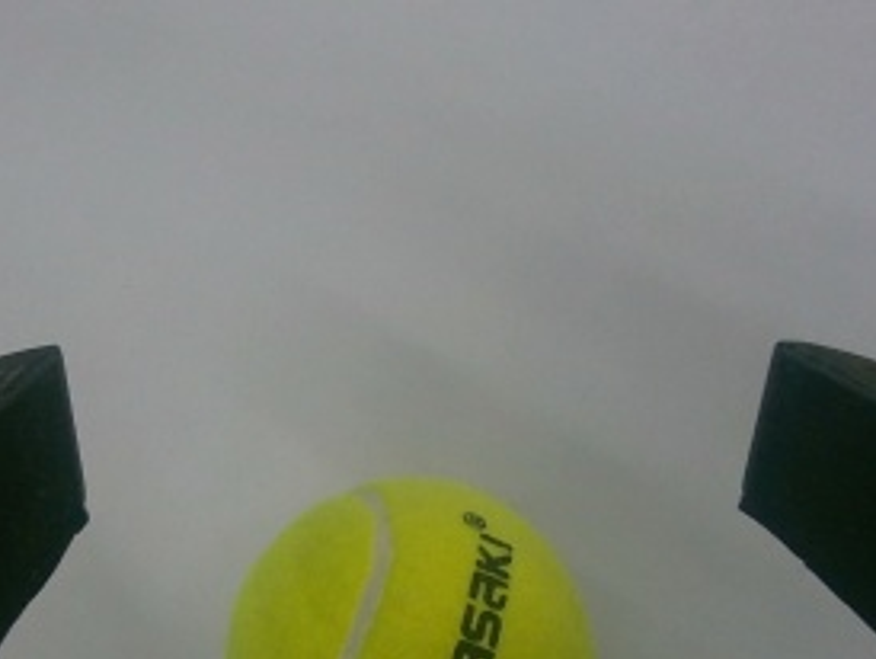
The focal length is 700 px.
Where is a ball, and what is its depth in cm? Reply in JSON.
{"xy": [414, 628], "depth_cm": 10.1}
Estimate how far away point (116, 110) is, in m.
0.26
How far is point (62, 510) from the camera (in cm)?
8.1
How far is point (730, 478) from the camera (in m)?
0.16
